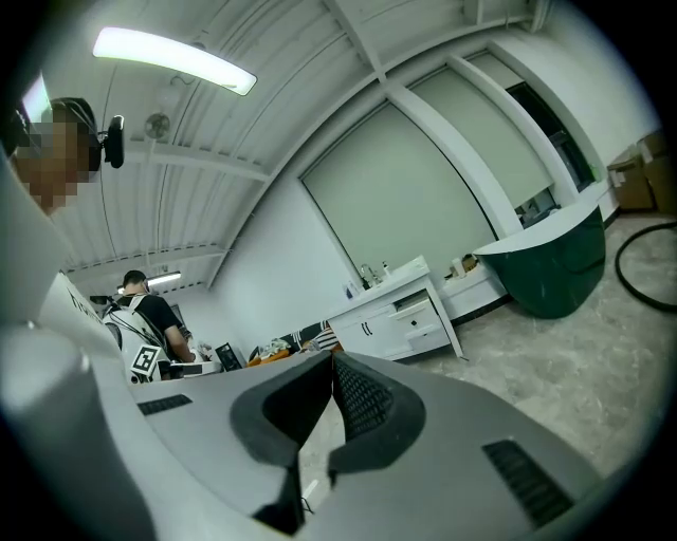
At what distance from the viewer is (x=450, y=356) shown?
1.054 metres

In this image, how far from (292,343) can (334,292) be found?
1.244 m

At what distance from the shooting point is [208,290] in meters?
3.802

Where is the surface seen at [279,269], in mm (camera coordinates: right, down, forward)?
(-859, -36, 2360)

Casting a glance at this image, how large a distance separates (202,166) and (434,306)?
247.4 centimetres

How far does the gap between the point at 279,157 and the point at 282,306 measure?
218.2 cm

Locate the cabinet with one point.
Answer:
(394,314)

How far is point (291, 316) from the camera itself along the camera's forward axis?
2.457 meters

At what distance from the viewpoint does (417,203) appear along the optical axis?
4.857 feet

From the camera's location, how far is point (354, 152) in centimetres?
163.5

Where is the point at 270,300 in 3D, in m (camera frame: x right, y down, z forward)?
(-1.141, 0.492, 2.635)

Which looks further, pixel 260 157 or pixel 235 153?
pixel 260 157

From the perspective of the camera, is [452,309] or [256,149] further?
[256,149]

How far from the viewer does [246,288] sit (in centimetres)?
294.3

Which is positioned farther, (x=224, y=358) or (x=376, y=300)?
(x=224, y=358)

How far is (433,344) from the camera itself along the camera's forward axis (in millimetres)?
1075

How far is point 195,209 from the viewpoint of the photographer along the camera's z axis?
1746 millimetres

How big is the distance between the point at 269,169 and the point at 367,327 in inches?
88.33
